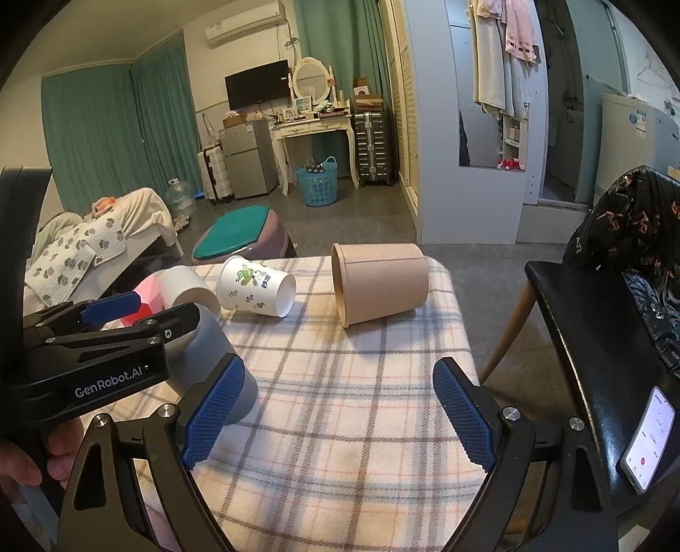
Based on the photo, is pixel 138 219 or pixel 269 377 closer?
pixel 269 377

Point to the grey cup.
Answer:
(221, 352)

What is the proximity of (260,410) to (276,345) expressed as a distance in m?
0.08

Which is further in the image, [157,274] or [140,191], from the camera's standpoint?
[140,191]

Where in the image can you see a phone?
(648, 441)

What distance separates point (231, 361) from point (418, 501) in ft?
0.54

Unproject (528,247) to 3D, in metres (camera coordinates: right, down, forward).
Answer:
(1.145, -0.234, 1.291)

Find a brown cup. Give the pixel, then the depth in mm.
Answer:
(378, 284), 246 mm

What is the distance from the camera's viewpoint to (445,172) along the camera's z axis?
1.13m

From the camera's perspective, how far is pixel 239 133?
2162mm

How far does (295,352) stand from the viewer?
0.27 m

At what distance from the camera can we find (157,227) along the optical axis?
1421 mm

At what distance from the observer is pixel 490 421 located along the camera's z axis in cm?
6.7

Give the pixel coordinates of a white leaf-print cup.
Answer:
(255, 286)

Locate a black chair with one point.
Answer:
(595,339)

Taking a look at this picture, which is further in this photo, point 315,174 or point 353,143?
point 353,143

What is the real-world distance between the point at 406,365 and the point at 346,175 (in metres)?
2.60

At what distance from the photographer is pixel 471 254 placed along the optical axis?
1.31 metres

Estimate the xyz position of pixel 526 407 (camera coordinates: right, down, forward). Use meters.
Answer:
(0.591, 0.387, 0.610)

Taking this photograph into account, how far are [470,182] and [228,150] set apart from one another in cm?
230.7

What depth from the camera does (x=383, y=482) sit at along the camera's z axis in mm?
153

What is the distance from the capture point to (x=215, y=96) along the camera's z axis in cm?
220.3
